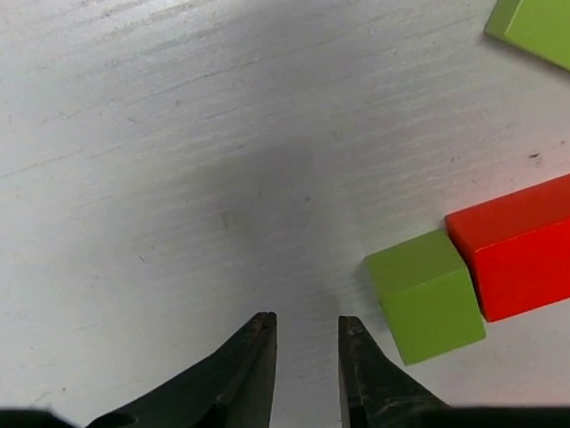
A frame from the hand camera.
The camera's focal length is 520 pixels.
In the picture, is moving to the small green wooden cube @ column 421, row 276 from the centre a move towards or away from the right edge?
towards
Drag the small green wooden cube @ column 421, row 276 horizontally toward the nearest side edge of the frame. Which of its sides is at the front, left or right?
right
